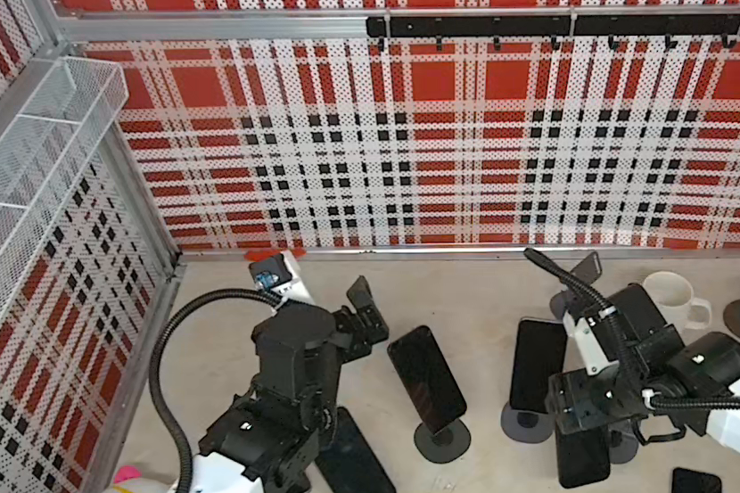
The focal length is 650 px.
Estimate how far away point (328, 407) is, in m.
0.617
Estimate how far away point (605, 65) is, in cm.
99.3
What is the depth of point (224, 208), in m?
1.193
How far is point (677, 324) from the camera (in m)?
1.085
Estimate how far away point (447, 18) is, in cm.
89.7
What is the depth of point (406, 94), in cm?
103.1
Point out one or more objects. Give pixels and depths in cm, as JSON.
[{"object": "black hook rail", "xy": [726, 26], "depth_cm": 89.6}]
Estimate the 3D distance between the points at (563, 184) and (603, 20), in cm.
33.0
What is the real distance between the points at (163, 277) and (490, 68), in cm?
73.6
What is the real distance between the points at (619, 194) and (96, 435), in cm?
98.7
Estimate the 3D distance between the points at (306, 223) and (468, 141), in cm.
35.6
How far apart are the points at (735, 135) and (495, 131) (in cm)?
40.2
